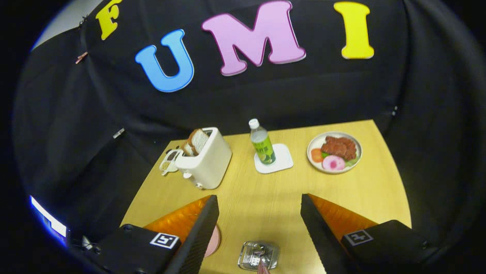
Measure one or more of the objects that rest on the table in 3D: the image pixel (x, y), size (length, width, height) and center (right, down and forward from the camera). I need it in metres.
- plate of food: [331, 152]; [0.198, 0.194, 0.038]; [0.321, 0.057, 0.539] m

